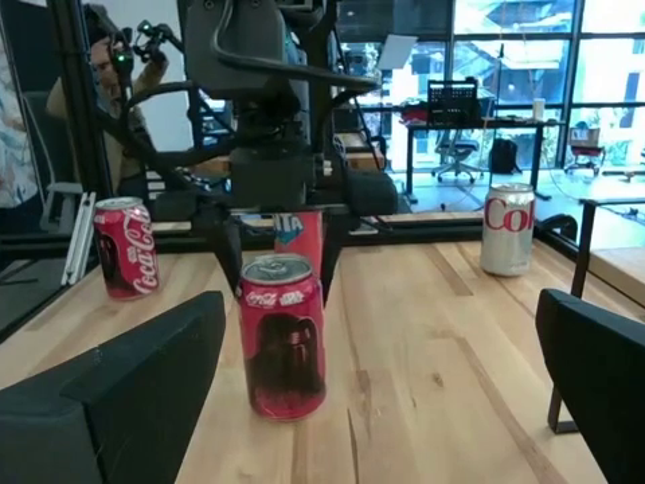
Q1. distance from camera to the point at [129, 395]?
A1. 0.069m

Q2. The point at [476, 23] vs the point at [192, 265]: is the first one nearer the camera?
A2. nope

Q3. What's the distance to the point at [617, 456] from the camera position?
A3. 0.082m

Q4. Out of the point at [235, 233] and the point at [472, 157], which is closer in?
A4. the point at [235, 233]

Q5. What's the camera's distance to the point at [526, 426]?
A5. 0.334m

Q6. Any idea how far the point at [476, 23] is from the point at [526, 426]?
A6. 4.559m

